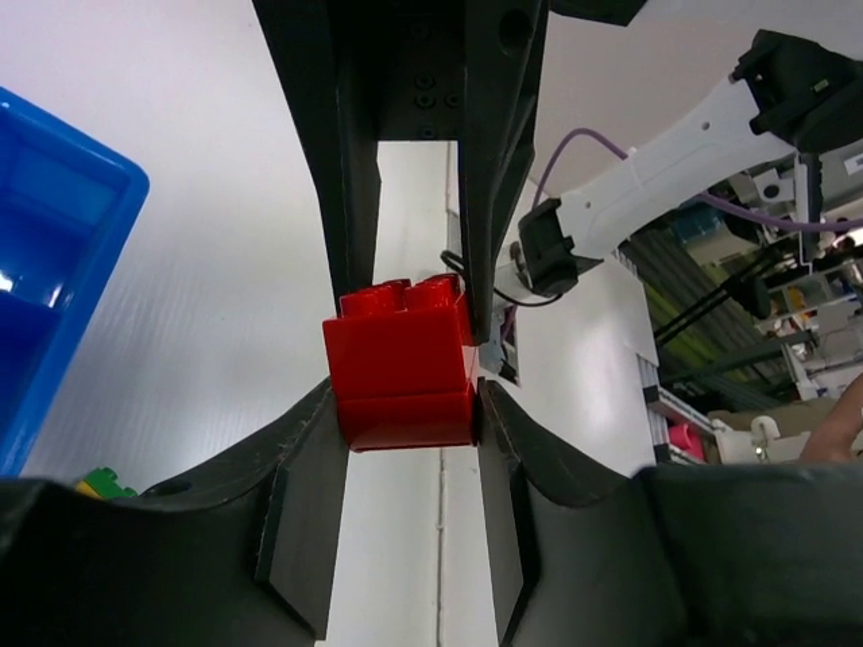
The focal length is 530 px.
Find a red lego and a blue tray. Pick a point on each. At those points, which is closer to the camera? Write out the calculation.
Red lego: at (399, 344), depth: about 12.5 cm
Blue tray: at (73, 196), depth: about 30.7 cm
Comparison: 12.5 < 30.7
Closer: red lego
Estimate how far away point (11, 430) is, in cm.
21.6
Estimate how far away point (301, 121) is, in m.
0.137
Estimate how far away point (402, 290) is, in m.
0.141
